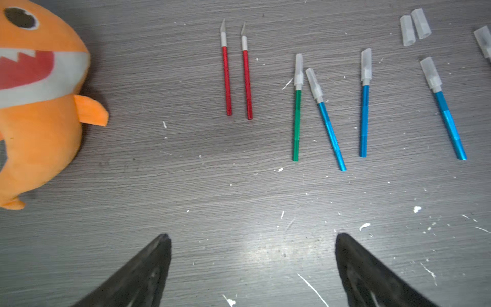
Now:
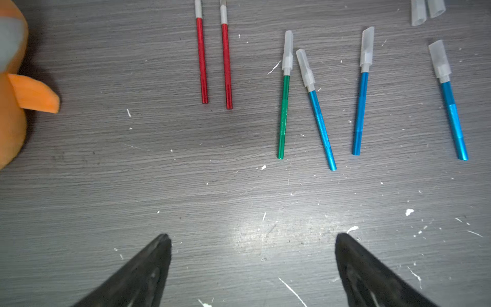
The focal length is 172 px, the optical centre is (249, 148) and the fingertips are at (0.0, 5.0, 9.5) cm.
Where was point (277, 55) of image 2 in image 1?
[289, 74]
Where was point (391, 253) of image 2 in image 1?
[403, 249]
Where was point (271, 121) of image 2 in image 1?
[285, 129]
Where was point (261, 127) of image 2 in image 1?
[278, 134]
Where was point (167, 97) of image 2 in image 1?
[197, 111]
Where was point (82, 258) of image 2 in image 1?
[119, 254]
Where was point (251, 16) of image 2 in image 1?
[266, 43]
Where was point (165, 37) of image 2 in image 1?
[196, 62]
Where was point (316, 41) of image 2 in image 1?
[322, 61]
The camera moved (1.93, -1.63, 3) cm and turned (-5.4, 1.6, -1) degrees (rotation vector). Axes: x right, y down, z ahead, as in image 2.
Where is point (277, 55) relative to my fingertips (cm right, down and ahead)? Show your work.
Match in image 1: (289, 74)
Lens distortion: small
Without the rotation = (289, 74) rotated by (5.4, -1.6, 1) degrees = (287, 55)
Disparity in x = 287 − 277 = 10 px
Pixels from centre = 287 − 249 = 38 px
Depth = (focal length × move right − pixels from centre × move ahead) / disparity = (172 × 1.93 − 38 × 3) / 10 = (331.96 − 114) / 10 = 217.96 / 10 = 21.8 cm
Right of the camera ≈ 3.4 cm
Down from the camera ≈ -11.0 cm
From the fingertips = (right, down, depth) − fingertips = (3.4, -11.0, 21.8) − (0.0, 5.0, 9.5) = (3.4, -16.0, 12.3) cm
Would closing now pinch that exact spot? no
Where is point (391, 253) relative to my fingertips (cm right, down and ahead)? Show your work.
Match in image 1: (403, 249)
Lens distortion: small
Without the rotation = (403, 249) rotated by (5.4, -1.6, 1) degrees = (386, 229)
Disparity in y = 229 − 253 = -24 px
Pixels from centre = 229 − 148 = 81 px
Depth = (focal length × move down − pixels from centre × move ahead) / disparity = (172 × (-1.63) − 81 × 3) / (-24) = (-280.36 − 243) / (-24) = -523.36 / (-24) = 21.8 cm
Right of the camera ≈ 17.9 cm
Down from the camera ≈ 12.6 cm
From the fingertips = (right, down, depth) − fingertips = (17.9, 12.6, 21.8) − (0.0, 5.0, 9.5) = (17.9, 7.6, 12.3) cm
Would closing now pinch that exact spot? no
